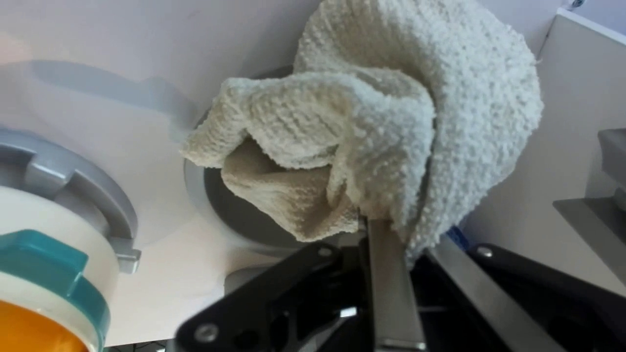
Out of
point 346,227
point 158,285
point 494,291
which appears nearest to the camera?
point 494,291

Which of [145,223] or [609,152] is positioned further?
[145,223]

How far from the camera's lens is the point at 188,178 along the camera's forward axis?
22.4 centimetres

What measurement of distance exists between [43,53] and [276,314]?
163 millimetres

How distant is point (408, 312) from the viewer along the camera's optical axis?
0.272ft

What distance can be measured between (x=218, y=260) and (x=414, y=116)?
221 millimetres

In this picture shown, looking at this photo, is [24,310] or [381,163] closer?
[381,163]

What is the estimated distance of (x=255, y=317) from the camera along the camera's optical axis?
8.7 centimetres

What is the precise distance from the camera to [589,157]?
0.17 meters

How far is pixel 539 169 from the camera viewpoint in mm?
205

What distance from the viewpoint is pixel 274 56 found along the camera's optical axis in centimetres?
18.0

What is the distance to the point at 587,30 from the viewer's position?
168 mm

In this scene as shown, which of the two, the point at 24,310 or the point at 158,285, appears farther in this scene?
the point at 158,285

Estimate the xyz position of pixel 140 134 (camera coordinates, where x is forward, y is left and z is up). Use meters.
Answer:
(0.199, 0.097, 0.024)

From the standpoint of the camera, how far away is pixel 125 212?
22.4 centimetres

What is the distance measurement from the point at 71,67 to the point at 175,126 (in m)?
0.05

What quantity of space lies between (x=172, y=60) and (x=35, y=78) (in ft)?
0.21

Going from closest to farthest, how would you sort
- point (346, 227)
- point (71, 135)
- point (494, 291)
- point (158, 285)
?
point (494, 291) → point (346, 227) → point (71, 135) → point (158, 285)

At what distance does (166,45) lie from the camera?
0.17 m

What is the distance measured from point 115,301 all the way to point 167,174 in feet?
0.50

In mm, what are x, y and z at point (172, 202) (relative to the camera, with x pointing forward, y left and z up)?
(235, 93, -16)

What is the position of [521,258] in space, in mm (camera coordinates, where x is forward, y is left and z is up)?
(119, -69, -27)

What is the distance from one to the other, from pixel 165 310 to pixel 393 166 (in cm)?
28.6
